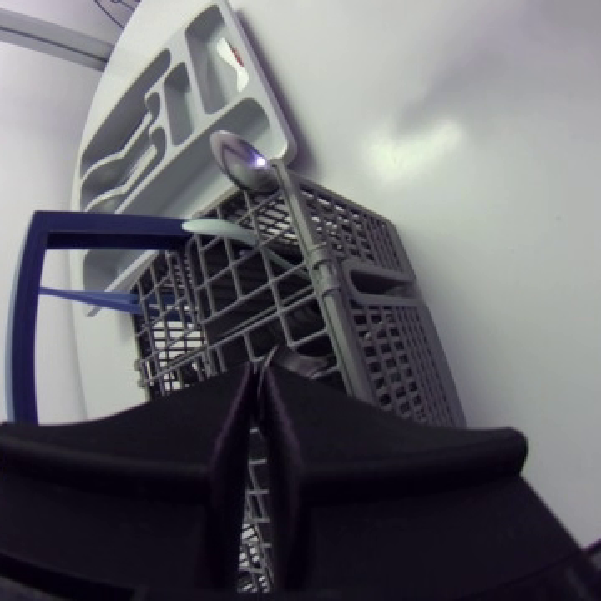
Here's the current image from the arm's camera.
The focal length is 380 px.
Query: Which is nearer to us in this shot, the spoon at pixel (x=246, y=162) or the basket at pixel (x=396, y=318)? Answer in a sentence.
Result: Of the spoon at pixel (x=246, y=162) and the basket at pixel (x=396, y=318), the camera is closer to the spoon.
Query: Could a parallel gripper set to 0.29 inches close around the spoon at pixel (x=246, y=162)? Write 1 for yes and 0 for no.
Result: 0
